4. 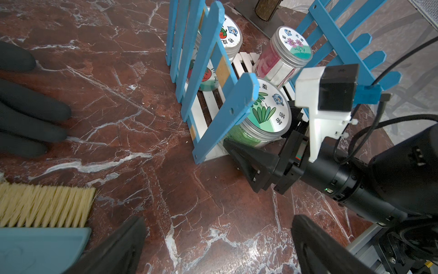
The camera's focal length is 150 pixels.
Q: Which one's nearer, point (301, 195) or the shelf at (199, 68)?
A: The shelf at (199, 68)
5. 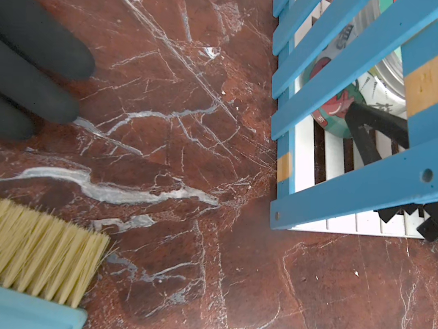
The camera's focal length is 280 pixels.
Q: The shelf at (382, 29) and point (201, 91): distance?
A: About 13.8 centimetres
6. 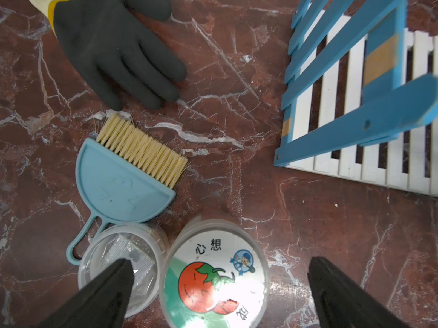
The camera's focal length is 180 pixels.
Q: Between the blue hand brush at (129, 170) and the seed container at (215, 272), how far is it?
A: About 14.8 centimetres
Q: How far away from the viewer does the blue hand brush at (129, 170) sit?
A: About 21.8 centimetres
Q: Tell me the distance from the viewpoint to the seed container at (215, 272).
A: About 13.7 centimetres
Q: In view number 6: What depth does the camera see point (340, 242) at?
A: About 23.3 centimetres
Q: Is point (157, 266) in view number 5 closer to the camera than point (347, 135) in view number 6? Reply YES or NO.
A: NO
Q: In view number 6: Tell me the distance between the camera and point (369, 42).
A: About 11.7 centimetres
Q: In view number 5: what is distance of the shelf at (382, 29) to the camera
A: About 13.4 centimetres
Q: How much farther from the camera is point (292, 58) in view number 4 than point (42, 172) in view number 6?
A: 5.7 centimetres
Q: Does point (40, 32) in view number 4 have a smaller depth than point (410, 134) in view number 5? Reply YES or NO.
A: NO
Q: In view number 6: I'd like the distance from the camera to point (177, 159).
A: About 22.2 centimetres
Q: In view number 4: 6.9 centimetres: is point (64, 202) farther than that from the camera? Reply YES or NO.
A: YES
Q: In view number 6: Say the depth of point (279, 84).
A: About 25.0 centimetres
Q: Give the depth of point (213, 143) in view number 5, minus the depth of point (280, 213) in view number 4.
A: -3.6 centimetres
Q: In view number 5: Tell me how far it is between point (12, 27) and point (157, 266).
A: About 15.0 centimetres
